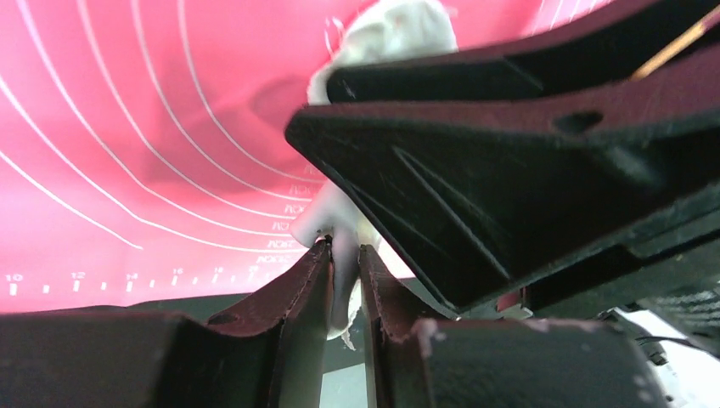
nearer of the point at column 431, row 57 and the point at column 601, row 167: the point at column 601, row 167
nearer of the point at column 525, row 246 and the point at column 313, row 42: the point at column 525, row 246
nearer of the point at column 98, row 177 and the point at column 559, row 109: the point at column 559, row 109
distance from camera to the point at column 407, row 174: 10.4 centimetres
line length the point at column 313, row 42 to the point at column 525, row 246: 9.6 centimetres
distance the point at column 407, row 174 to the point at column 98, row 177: 10.6 centimetres
